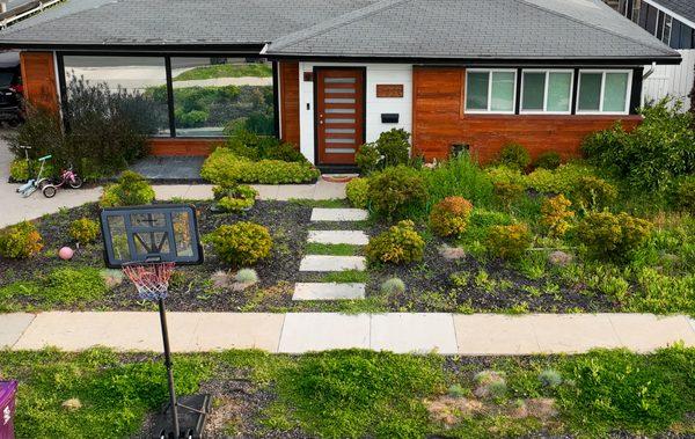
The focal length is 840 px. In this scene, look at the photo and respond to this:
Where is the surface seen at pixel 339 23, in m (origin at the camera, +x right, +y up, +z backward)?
(-0.16, 4.05, -17.39)

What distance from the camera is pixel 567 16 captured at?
17.4 m

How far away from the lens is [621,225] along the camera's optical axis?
39.6 feet

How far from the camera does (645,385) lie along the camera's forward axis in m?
9.02

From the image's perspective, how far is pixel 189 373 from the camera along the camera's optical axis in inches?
372

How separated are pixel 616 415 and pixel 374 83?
9796 mm

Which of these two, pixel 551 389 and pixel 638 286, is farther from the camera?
pixel 638 286

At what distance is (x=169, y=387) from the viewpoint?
319 inches

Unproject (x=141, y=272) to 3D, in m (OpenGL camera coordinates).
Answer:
(-2.10, -0.54, -8.58)

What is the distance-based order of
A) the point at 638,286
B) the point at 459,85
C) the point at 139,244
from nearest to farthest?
the point at 139,244
the point at 638,286
the point at 459,85

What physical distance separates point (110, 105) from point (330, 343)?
394 inches

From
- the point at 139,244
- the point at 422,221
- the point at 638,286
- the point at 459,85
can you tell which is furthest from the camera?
the point at 459,85

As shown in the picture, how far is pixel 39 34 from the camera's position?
17609 mm

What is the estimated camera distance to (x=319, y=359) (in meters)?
9.73

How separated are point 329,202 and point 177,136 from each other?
4.84 metres

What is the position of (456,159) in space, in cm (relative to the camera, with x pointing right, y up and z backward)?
(211, 116, -1617)

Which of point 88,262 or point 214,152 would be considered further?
point 214,152

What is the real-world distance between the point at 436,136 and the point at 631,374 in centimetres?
848

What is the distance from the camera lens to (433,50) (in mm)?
16422

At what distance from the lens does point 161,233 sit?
7723mm

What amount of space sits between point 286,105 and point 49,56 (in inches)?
204

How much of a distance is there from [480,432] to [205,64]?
12.0 meters

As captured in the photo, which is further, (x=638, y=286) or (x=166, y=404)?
(x=638, y=286)
